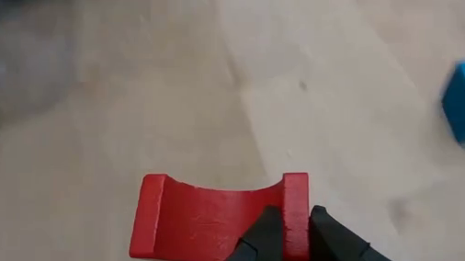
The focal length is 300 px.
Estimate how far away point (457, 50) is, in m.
0.166
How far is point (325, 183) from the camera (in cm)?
14.7
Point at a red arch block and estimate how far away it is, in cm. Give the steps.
Location: (217, 218)
Opposite edges: (135, 219), (307, 218)
Apparent size = √((307 − 135)² + (219 − 218)²) = 172 px
Real size ≈ 5.9 cm
Distance = focal length × real size / apparent size = 300 × 5.9 / 172 = 10.3 cm
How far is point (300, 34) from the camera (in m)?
0.196
